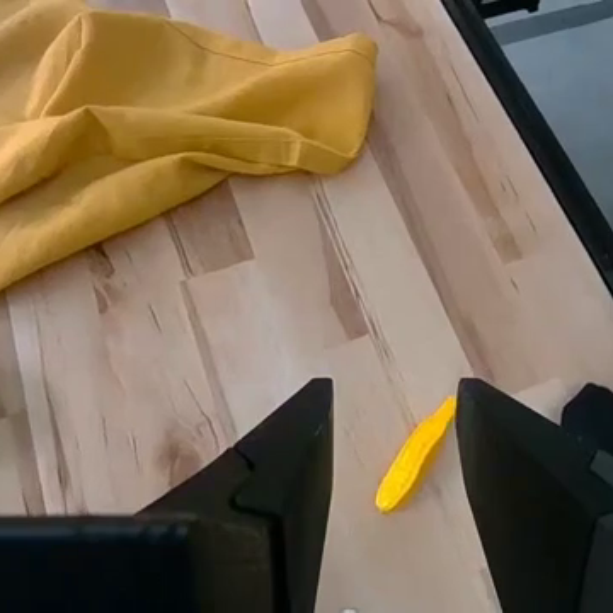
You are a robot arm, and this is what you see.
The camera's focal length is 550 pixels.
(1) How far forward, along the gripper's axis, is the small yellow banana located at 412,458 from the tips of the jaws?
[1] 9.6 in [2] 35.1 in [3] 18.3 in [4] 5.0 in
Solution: [4]
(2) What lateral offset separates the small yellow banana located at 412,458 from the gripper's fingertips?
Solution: right 0.7 in
